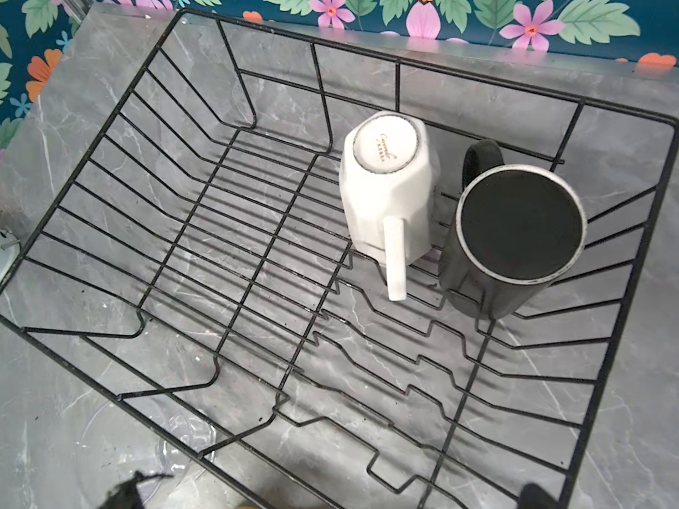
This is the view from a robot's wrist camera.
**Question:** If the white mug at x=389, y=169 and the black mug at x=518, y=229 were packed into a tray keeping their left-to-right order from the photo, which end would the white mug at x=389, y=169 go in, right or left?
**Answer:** left

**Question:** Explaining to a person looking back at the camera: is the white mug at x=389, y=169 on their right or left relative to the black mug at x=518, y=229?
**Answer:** right

